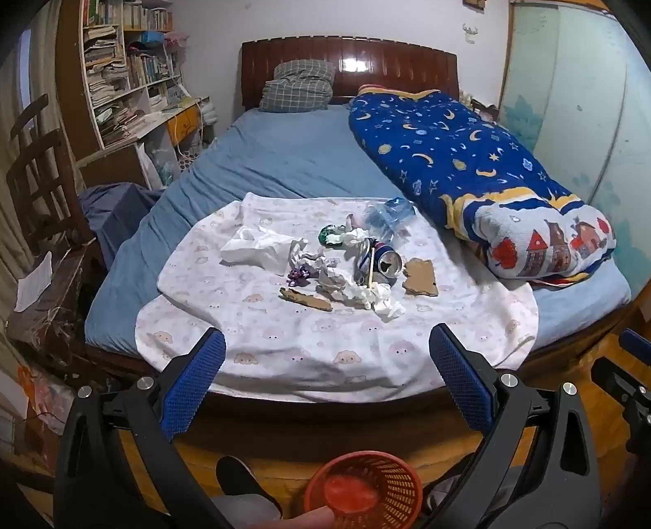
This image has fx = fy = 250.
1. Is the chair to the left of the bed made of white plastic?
No, the chair to the left of the bed is dark brown and looks wooden.
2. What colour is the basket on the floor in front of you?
Red
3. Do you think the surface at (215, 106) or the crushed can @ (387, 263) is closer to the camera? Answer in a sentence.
Between the crushed can @ (387, 263) and the surface at (215, 106), the nearer to the camera turns out to be the crushed can @ (387, 263).
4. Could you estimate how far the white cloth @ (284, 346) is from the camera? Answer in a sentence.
Looking through the camera, the white cloth @ (284, 346) is about 13.3 inches away.
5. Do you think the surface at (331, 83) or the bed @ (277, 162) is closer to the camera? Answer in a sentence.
Looking at the surface at (331, 83) and the bed @ (277, 162), what sits nearer the lens is the bed @ (277, 162).
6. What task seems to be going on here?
Clearing rubbish off the bed into a basket
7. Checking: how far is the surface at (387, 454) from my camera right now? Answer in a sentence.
The z-distance from the camera to the surface at (387, 454) is 17.2 inches.
